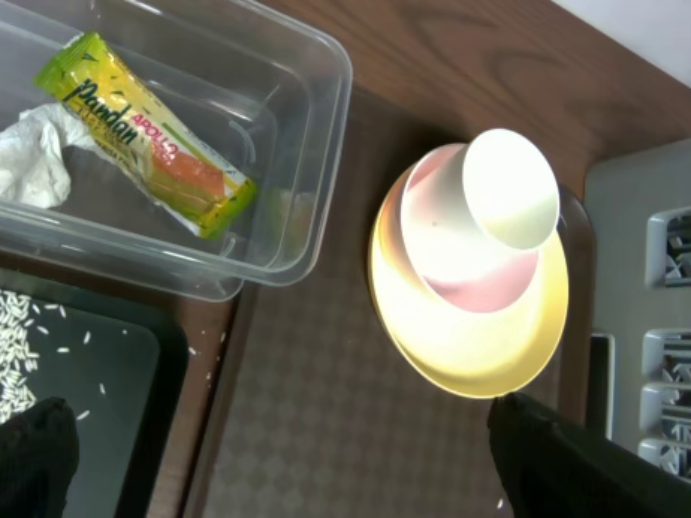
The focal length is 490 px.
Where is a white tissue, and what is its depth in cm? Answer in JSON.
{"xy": [15, 171], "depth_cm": 24.7}
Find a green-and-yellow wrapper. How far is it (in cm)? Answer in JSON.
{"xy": [178, 171], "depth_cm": 29.8}
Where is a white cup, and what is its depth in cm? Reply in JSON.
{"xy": [480, 196], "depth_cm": 29.5}
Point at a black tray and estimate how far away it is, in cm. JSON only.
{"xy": [132, 360], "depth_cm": 28.8}
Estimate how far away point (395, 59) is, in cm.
40.0
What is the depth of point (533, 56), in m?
0.462
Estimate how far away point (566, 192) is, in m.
0.427
